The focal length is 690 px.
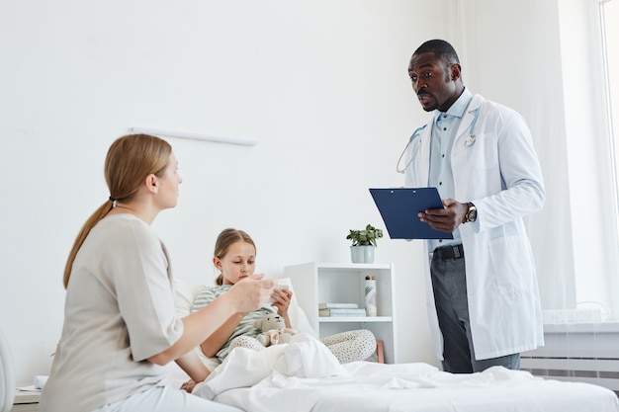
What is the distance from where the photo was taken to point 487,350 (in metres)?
2.20

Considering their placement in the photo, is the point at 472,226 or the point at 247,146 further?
the point at 247,146

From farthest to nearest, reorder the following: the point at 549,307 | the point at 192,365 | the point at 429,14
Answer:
the point at 429,14 → the point at 549,307 → the point at 192,365

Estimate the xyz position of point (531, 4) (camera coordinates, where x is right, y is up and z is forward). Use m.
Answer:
(1.25, 1.13, 3.91)

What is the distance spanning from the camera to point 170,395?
5.27 feet

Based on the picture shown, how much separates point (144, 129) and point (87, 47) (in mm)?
473

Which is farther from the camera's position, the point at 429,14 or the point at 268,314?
the point at 429,14

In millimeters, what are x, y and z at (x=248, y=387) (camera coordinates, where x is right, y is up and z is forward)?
(-182, -544, 2076)

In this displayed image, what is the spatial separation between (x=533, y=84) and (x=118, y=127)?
2.22 metres

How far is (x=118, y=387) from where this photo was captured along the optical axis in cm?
150

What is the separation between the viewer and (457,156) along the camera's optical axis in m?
2.38

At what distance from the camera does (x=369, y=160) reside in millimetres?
4113

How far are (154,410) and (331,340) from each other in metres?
1.56

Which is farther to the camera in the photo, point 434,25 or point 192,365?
point 434,25

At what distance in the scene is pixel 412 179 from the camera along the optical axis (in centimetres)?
268

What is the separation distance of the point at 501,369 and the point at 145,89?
224 cm

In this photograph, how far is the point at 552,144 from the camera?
3641 mm

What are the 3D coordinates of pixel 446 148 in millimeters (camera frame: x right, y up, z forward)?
(488, 204, 2477)

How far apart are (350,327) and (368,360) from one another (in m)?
0.28

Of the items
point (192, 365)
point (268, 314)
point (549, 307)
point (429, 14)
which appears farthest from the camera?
point (429, 14)

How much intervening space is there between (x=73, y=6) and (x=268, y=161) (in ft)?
4.06

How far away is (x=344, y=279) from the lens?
3.89 meters

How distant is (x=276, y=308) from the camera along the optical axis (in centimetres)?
308
